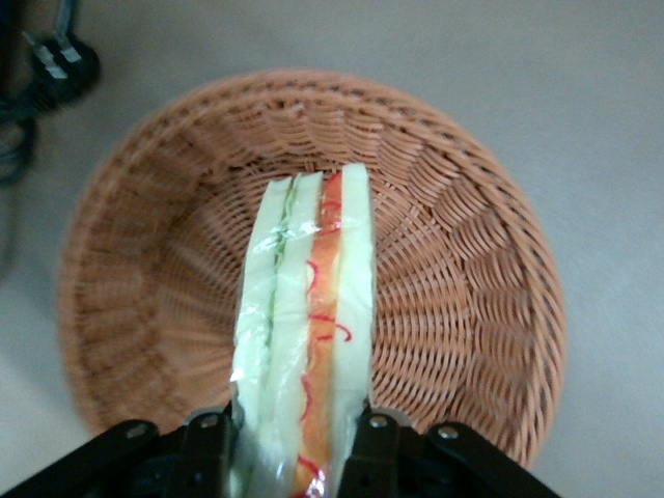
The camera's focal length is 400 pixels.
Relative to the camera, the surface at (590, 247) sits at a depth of 24.4 cm.
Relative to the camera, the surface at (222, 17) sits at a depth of 26.6 cm.
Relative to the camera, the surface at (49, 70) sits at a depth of 26.7 cm.
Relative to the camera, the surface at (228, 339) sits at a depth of 28.1 cm.
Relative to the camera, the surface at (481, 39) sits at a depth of 24.1 cm.
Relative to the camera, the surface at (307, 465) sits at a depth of 11.5 cm.
